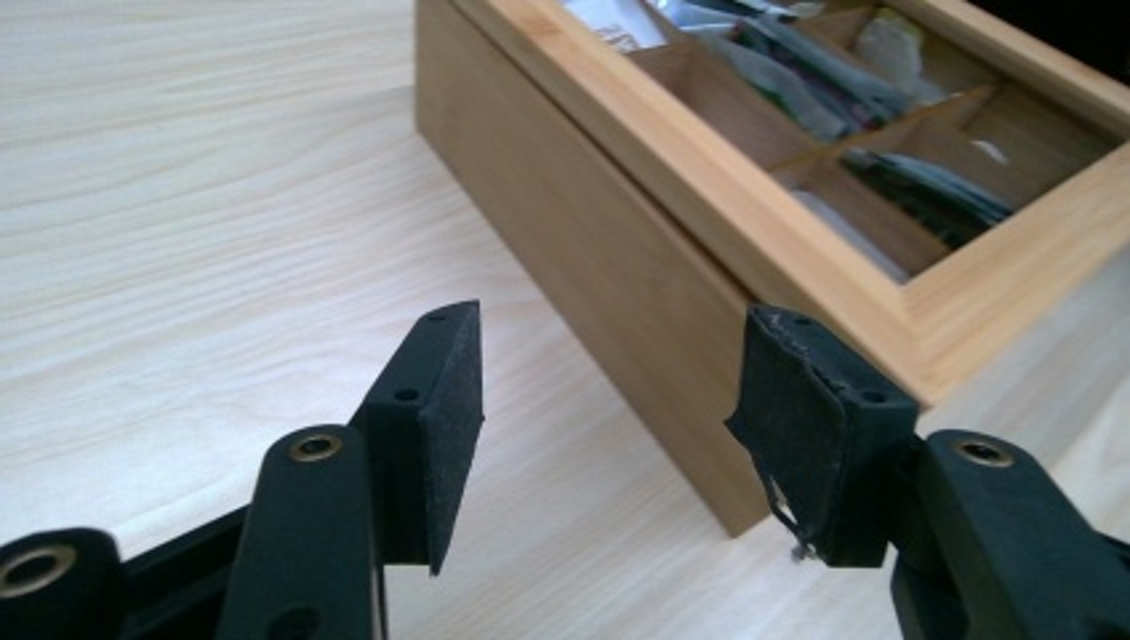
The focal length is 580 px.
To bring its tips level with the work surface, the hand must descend 87 mm.
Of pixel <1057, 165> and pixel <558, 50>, pixel <1057, 165> is lower.
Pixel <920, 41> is 73 mm above the work surface.
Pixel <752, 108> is 69 mm above the work surface.
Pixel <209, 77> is 0 mm above the work surface.
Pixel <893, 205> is 73 mm above the work surface.
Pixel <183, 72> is 0 mm above the work surface.
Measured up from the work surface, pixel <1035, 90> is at 79 mm.
